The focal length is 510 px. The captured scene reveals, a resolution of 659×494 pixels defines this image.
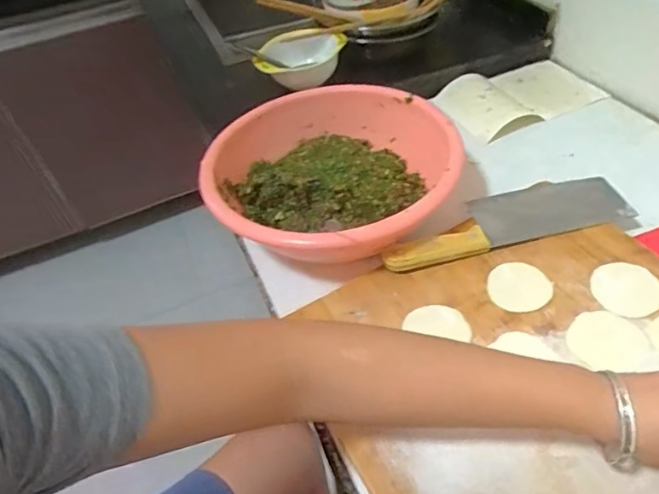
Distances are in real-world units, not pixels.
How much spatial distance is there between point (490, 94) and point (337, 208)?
12.60 inches

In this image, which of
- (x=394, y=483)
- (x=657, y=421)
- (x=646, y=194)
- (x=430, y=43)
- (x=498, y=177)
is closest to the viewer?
(x=657, y=421)

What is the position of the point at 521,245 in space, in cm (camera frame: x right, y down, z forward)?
(20.6, -0.1, 53.0)

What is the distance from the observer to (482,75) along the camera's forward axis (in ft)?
2.67

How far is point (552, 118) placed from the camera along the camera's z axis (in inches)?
28.17

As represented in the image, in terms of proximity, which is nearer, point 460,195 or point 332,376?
point 332,376

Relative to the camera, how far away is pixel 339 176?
60.4cm

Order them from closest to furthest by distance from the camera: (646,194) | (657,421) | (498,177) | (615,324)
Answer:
(657,421), (615,324), (646,194), (498,177)

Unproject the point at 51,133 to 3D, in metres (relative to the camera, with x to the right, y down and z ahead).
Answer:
(-0.716, -0.295, 1.385)

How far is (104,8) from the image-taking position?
1.29 meters

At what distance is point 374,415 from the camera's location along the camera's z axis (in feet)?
1.13

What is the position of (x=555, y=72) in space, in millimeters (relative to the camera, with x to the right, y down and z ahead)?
(371, -287, 808)

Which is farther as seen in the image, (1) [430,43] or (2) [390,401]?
(1) [430,43]

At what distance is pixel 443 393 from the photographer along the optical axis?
334 mm

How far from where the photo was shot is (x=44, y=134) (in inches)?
54.76

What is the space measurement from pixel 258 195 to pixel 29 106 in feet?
3.29

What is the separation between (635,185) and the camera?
1.985 ft

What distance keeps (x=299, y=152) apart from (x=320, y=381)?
1.319 feet

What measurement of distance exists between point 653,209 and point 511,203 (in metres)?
0.18

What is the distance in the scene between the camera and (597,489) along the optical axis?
1.185 ft

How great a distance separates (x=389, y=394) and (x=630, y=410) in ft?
0.52

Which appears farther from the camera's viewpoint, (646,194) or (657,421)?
(646,194)

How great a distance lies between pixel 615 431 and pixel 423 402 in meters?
0.12
